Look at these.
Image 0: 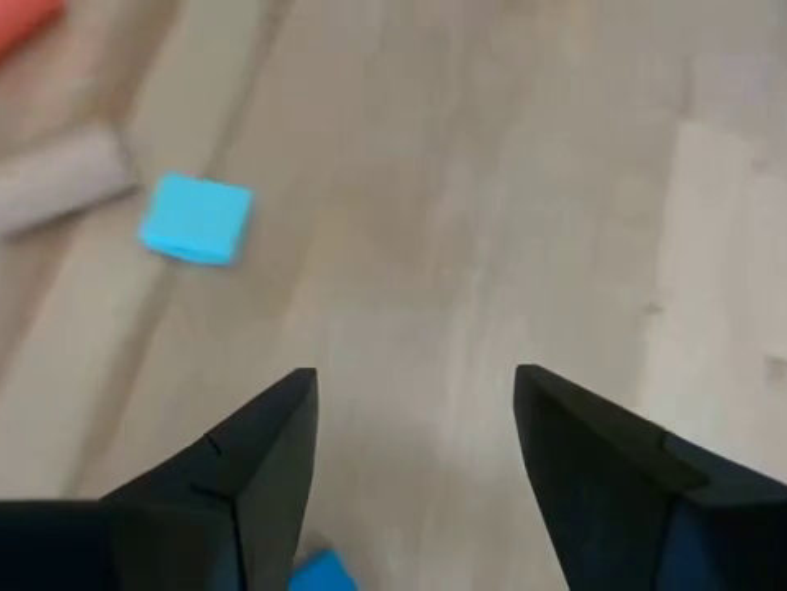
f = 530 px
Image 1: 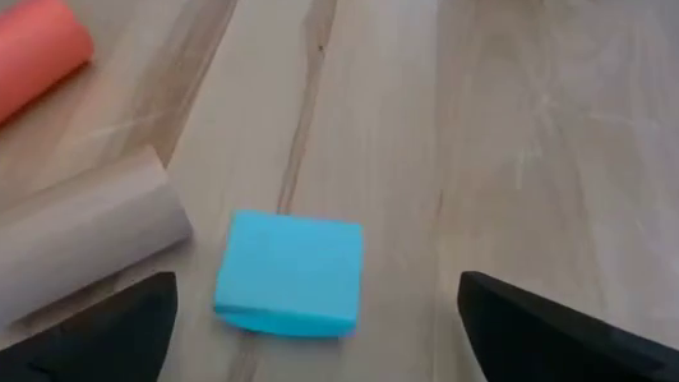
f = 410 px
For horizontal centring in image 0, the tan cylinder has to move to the right.
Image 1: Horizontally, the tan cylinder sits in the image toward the left.
